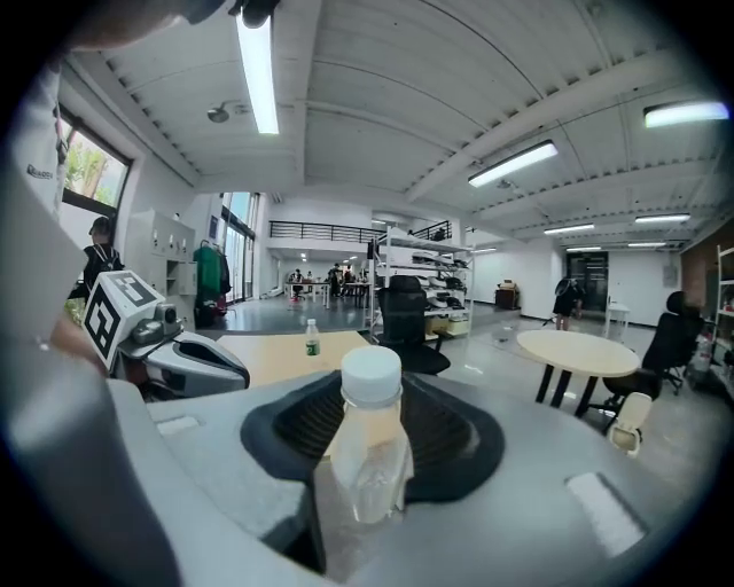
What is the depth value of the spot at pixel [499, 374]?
Around 1.79 m.

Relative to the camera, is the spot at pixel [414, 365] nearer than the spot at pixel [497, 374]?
yes

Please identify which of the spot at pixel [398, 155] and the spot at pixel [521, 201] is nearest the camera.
Closer: the spot at pixel [398, 155]

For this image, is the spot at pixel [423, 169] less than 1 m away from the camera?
no

